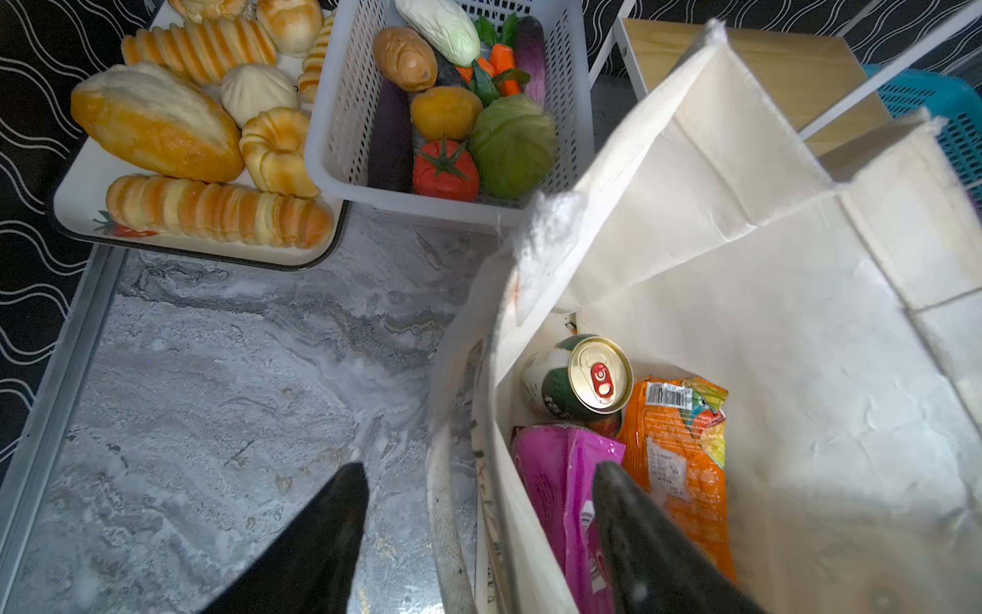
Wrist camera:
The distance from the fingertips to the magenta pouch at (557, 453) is 5.4 inches.
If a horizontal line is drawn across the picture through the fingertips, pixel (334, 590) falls below it.
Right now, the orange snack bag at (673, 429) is 8.2 inches from the gripper tips.
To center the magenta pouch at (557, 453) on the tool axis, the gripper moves 1.9 inches right and 3.7 inches down.
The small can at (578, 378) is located 7.3 inches from the end effector's fingertips.
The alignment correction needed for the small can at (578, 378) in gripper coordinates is 3.0 inches right and 3.4 inches down.
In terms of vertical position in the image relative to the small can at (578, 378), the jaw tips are further down.
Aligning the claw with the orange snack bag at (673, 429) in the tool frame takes 5.5 inches right and 4.2 inches down.
